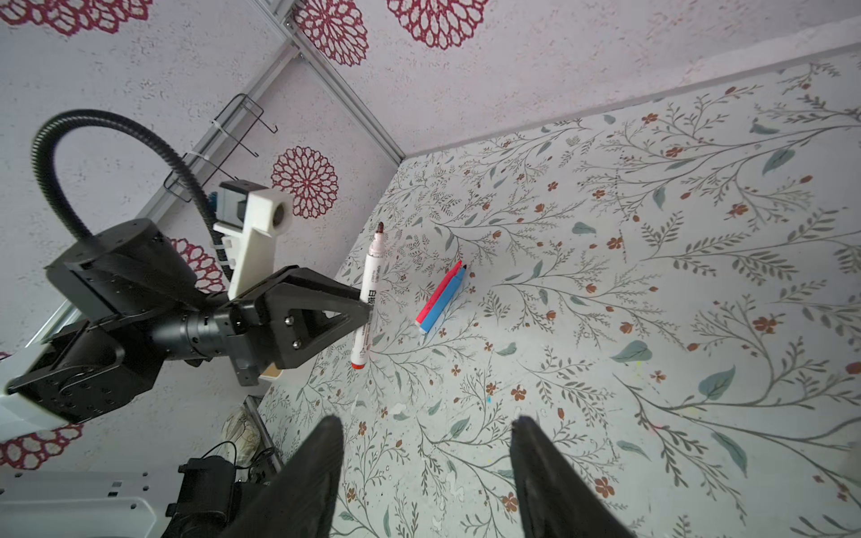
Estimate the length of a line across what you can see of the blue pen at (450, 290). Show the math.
True size ≈ 11.9 cm
Edges: (422, 333), (466, 267)
Apparent size = √((466 − 422)² + (333 − 267)²) = 79 px
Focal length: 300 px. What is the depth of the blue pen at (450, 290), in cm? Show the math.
Distance from the camera = focal length × true size ÷ apparent size = 300 × 11.9 ÷ 79 = 45.2 cm
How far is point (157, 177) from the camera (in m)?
0.595
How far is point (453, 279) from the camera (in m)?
0.480
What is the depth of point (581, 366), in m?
0.314
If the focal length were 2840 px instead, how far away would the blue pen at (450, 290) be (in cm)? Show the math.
Distance from the camera = focal length × true size ÷ apparent size = 2840 × 11.9 ÷ 79 = 427.8 cm
